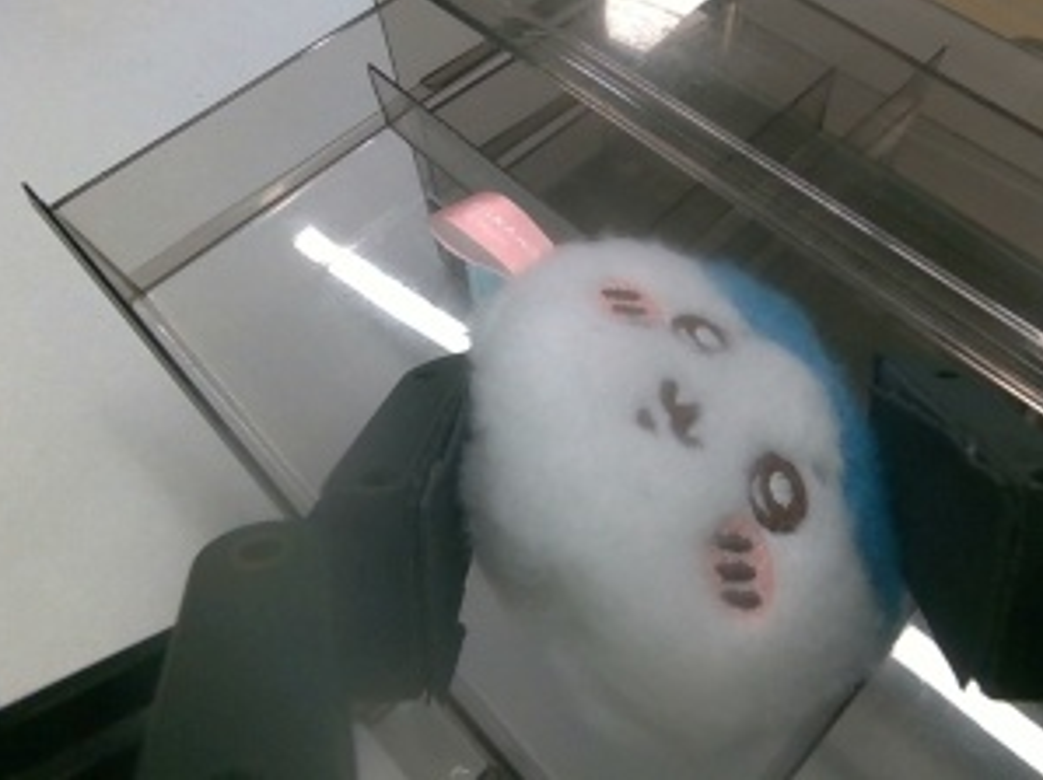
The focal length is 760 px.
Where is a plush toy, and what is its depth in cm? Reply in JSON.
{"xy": [680, 526], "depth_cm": 8.7}
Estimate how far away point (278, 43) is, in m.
0.293
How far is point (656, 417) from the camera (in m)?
0.091
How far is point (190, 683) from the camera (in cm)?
5.1
